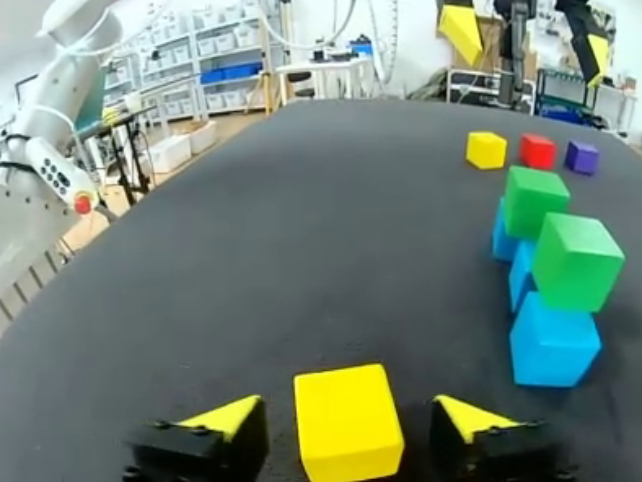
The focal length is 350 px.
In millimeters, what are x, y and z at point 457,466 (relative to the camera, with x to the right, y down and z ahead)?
(31, 53, 64)

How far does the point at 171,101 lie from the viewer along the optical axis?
4526mm

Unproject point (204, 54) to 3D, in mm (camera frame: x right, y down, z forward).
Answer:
(-1667, -2614, 4107)

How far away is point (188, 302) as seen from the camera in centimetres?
18.6

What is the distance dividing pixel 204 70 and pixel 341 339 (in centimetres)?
511.7

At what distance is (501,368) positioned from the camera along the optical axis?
127 millimetres

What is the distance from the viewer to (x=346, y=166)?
333 millimetres

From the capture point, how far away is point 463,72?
318.2cm

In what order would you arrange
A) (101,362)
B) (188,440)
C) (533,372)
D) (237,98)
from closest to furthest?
(188,440) → (533,372) → (101,362) → (237,98)

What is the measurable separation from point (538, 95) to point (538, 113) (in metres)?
0.220

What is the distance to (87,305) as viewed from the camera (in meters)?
0.192

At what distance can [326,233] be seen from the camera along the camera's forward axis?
23.2 centimetres

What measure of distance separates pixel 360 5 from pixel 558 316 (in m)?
4.458

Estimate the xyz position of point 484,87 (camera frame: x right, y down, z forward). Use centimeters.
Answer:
(167.1, -169.6, 311.3)

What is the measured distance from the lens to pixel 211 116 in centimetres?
460.1

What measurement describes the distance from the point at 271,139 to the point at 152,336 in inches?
13.07

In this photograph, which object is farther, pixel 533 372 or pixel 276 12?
pixel 276 12

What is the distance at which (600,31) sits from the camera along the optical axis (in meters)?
0.151

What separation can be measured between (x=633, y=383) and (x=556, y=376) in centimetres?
5.1

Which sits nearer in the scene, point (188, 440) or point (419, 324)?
point (188, 440)

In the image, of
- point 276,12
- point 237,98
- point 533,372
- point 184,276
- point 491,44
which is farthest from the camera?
point 237,98

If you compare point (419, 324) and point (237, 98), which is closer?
point (419, 324)

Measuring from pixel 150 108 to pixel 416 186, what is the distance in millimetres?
1311
